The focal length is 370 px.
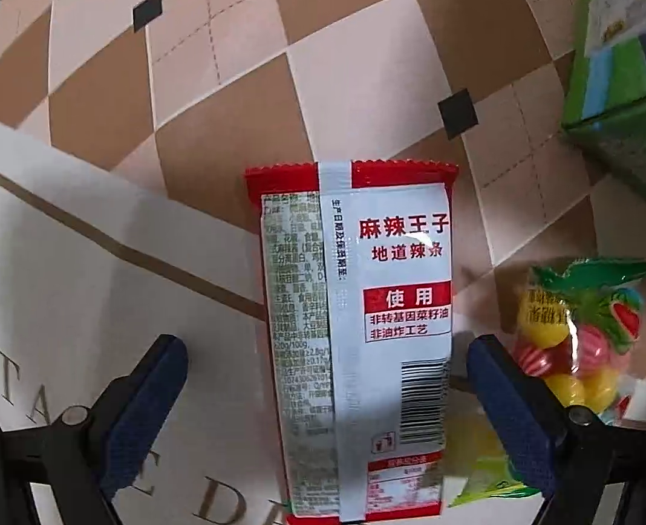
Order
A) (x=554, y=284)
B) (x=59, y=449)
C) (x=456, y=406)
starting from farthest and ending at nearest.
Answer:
(x=456, y=406), (x=554, y=284), (x=59, y=449)

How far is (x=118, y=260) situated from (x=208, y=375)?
5.2cm

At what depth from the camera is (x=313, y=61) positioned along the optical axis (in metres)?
0.11

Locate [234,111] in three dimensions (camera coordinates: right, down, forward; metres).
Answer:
(-0.030, -0.050, 0.114)

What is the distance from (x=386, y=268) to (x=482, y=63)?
8.2cm

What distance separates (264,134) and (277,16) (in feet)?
0.15

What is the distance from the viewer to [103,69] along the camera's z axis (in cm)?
11.2

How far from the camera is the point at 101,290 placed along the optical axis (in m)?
0.12

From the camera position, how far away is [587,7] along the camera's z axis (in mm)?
96

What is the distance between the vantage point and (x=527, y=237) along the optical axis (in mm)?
118

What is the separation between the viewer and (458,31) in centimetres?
10.9

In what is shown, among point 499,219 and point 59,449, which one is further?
point 499,219

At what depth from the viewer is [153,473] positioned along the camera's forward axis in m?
0.13

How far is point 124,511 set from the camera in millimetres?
134

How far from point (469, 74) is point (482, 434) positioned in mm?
130

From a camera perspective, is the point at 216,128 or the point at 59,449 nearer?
the point at 59,449

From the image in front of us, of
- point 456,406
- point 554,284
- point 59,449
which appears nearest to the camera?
point 59,449

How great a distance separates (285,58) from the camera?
0.367 ft

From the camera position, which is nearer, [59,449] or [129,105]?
[59,449]

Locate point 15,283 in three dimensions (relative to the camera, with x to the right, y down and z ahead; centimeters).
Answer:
(-13.5, 1.2, 12.2)

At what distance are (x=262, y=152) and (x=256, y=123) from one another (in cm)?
1.0

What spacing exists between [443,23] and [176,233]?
121mm

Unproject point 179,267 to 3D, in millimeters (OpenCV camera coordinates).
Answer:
(-49, 2, 120)
